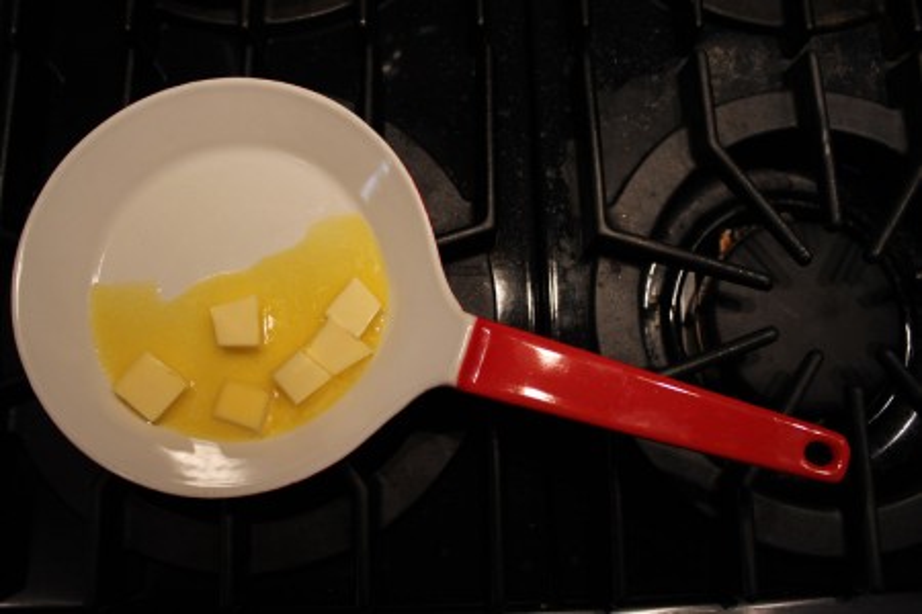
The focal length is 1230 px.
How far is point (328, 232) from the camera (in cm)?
65.2
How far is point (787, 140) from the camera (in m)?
0.651
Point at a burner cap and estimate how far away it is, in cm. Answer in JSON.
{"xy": [812, 316], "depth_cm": 64.0}
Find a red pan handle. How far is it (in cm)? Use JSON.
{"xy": [642, 404], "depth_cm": 57.6}
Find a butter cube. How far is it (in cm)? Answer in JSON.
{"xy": [150, 387], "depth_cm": 61.9}
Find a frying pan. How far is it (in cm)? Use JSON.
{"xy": [259, 207], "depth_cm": 65.2}
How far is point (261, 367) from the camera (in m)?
0.631
